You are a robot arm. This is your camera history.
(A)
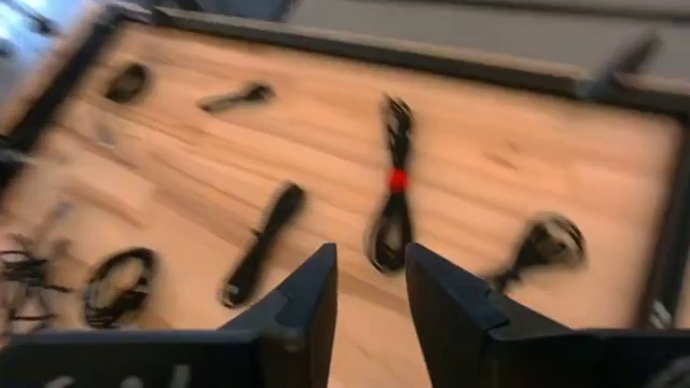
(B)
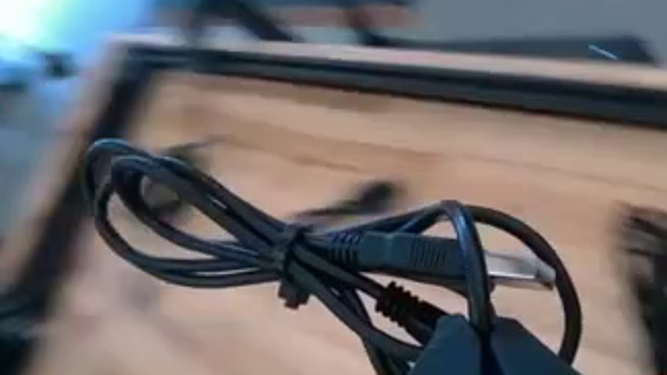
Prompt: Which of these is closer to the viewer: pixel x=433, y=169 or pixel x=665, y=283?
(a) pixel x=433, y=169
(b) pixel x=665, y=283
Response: (b) pixel x=665, y=283

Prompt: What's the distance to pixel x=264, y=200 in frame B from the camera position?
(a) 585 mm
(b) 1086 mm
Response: (a) 585 mm

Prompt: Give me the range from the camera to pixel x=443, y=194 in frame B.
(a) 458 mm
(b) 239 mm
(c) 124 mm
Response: (a) 458 mm

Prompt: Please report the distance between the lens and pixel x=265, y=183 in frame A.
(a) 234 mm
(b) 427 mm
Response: (b) 427 mm

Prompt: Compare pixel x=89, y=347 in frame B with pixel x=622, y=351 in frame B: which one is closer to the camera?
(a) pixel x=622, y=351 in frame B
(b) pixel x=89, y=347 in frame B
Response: (a) pixel x=622, y=351 in frame B

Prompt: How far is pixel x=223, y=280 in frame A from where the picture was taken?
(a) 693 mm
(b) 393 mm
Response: (b) 393 mm

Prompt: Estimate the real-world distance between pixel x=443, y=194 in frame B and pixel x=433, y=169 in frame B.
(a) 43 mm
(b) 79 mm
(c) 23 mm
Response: (c) 23 mm

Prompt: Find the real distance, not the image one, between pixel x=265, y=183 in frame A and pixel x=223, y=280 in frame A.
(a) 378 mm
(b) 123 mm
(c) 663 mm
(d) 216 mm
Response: (b) 123 mm

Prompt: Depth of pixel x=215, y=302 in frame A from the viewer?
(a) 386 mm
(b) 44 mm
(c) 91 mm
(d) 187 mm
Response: (a) 386 mm

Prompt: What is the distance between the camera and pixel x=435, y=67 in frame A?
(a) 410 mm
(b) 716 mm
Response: (a) 410 mm

